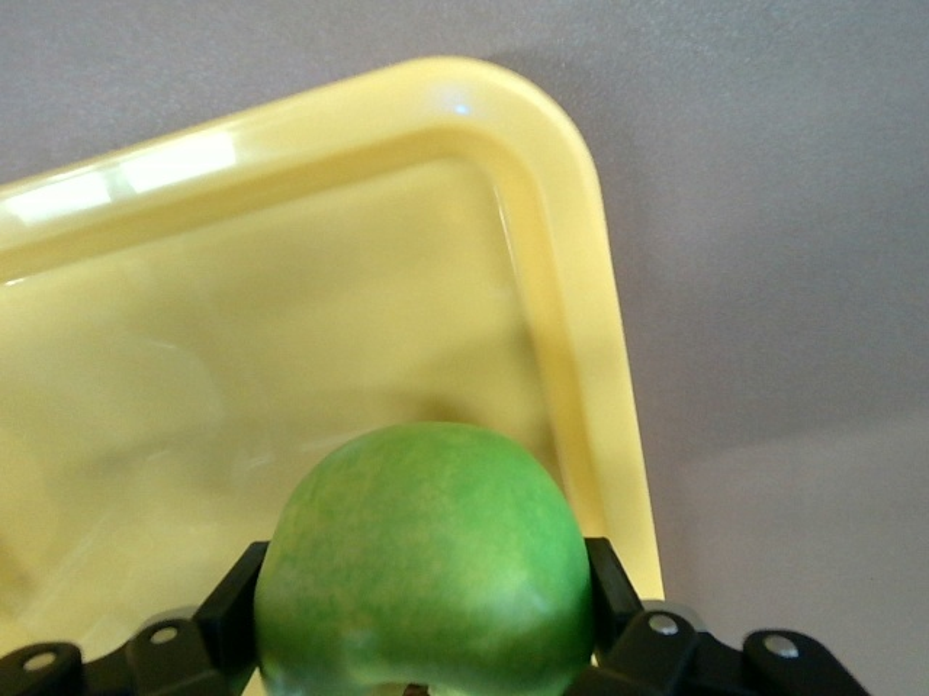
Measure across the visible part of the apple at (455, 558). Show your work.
Real size: about 7.2 cm
Endpoints: (266, 558), (587, 558)
Size in the image = 587 - 266 = 321 px
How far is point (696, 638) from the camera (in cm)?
10.4
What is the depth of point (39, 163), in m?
0.159
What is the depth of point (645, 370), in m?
0.180
